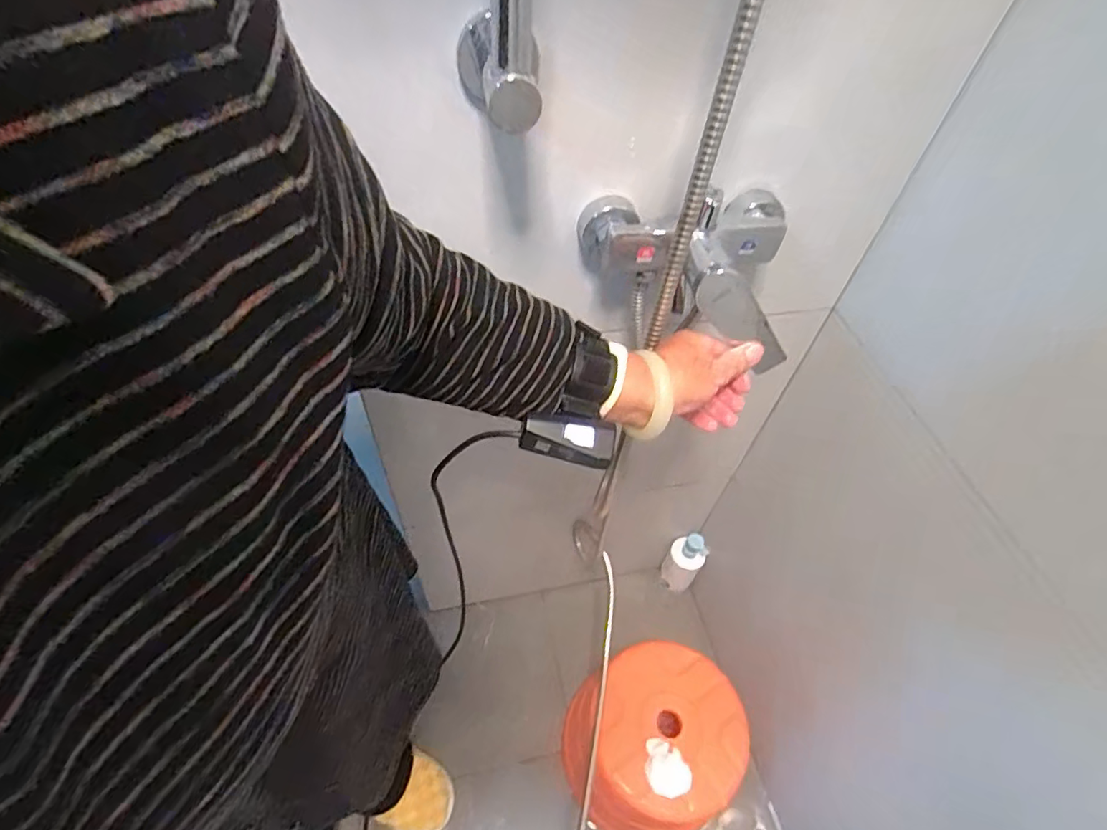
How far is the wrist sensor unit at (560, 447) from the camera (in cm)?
41.5
